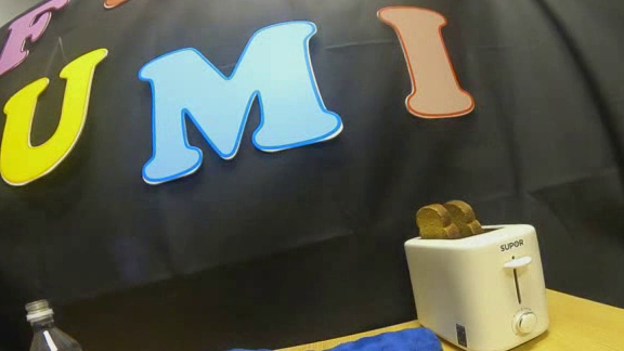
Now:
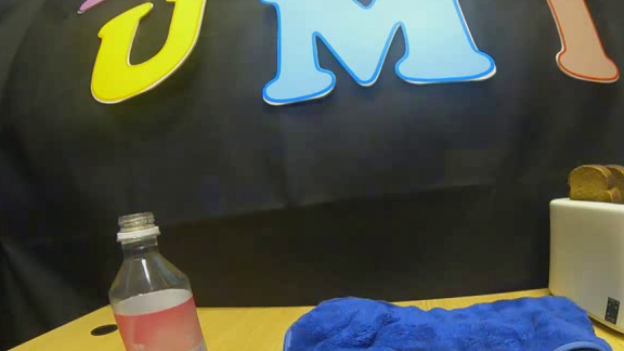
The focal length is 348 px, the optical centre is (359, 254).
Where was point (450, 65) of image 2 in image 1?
[301, 129]
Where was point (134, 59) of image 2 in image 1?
[34, 139]
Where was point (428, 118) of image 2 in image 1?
[284, 181]
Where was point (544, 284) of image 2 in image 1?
[414, 316]
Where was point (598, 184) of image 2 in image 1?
[437, 222]
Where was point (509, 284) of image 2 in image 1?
[386, 319]
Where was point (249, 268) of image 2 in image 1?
[152, 330]
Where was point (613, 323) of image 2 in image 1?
[465, 346]
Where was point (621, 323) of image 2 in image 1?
[470, 345]
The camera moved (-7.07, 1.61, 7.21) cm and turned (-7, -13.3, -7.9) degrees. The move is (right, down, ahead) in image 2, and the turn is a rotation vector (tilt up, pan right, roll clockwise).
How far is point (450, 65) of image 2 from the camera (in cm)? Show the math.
Same point in image 1: (301, 129)
Lens distortion: too large to triangulate
Estimated depth ≈ 44.0 cm
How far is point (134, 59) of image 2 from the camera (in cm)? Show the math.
Same point in image 1: (34, 139)
Lens distortion: too large to triangulate
Estimated depth ≈ 44.1 cm
